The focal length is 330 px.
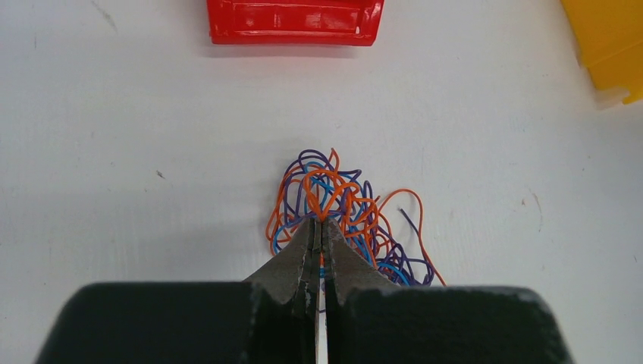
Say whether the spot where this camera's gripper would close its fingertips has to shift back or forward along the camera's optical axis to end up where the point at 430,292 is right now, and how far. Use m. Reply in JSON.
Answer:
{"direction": "back", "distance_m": 0.114}

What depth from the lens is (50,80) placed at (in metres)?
0.222

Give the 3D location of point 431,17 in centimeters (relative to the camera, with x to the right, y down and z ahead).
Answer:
(10.3, -15.7, 31.3)

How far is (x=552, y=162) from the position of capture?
12.63 inches

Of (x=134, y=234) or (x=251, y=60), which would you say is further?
(x=251, y=60)

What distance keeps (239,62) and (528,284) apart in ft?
1.017

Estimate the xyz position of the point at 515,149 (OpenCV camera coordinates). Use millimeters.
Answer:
(183, -32, 313)

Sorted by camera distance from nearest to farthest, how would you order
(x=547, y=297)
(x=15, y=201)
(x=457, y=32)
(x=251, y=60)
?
(x=15, y=201)
(x=251, y=60)
(x=547, y=297)
(x=457, y=32)

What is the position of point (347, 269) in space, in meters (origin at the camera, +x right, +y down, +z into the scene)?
(0.006, 0.023, 0.088)

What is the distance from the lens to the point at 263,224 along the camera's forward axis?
243 mm

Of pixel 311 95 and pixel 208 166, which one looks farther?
pixel 311 95

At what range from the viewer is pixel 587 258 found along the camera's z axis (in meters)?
0.312

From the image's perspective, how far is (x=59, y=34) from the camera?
0.228m

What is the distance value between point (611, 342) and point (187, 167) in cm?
40.1

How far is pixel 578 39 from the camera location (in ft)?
1.149

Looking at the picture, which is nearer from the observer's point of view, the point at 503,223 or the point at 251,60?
the point at 251,60

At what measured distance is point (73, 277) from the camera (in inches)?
8.19

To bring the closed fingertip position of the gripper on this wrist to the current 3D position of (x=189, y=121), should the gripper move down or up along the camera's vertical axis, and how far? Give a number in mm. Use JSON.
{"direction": "up", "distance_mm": 63}

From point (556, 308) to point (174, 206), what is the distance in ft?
1.090

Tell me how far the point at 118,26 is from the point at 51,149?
9.8 centimetres

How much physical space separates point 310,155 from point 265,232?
0.068 meters

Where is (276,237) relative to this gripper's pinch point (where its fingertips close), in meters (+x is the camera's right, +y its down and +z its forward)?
(-0.032, 0.020, 0.089)

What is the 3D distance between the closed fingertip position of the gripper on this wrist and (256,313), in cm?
11.3

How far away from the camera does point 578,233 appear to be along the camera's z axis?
315 mm

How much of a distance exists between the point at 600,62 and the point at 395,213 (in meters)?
0.277

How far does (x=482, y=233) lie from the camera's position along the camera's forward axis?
0.288m

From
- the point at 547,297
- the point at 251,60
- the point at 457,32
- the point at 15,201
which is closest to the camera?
the point at 15,201
